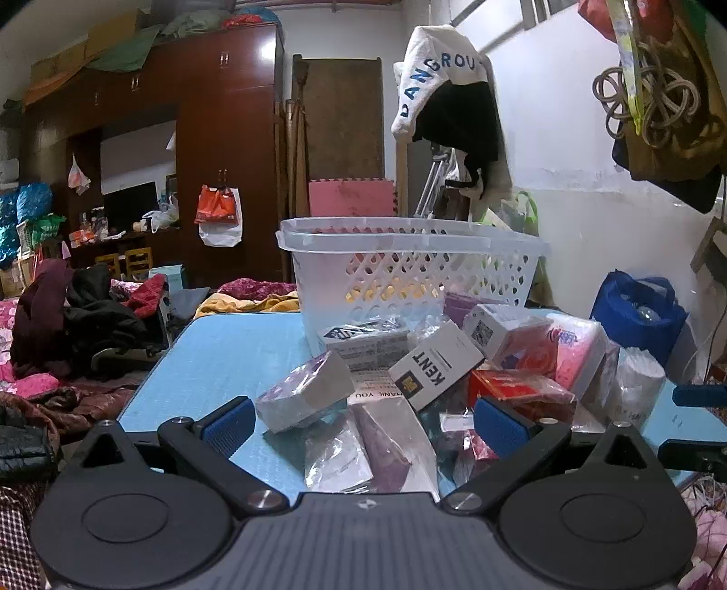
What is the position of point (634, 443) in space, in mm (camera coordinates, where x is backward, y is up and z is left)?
(-67, -33, -75)

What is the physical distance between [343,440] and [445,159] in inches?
76.27

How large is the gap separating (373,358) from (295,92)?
296.0 centimetres

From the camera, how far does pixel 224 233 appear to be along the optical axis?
223.9 cm

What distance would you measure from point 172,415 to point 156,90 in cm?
278.1

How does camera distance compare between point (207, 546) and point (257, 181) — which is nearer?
point (207, 546)

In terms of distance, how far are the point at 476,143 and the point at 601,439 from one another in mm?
1447

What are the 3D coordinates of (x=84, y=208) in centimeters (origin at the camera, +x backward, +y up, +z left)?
(-210.7, 102.0, 248.2)

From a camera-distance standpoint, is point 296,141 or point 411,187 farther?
point 411,187

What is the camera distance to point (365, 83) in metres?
2.419

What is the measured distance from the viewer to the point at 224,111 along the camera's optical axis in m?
1.940

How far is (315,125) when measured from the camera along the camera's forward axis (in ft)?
8.240

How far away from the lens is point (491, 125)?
1.211 meters

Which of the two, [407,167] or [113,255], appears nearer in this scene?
[113,255]

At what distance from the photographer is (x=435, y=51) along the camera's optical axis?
1051 millimetres

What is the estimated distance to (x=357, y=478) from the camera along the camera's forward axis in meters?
0.156

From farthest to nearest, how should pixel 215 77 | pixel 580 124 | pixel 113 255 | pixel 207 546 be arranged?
pixel 113 255 → pixel 215 77 → pixel 580 124 → pixel 207 546

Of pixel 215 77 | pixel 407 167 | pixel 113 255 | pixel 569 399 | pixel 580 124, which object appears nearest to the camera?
pixel 569 399

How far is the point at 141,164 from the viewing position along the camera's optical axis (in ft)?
7.640

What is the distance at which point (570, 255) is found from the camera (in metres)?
0.933

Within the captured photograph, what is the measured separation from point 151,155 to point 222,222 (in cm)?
117.9

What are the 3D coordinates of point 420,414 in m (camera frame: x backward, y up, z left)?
(-0.211, -0.058, -0.036)

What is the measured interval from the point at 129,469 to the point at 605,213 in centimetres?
106.5
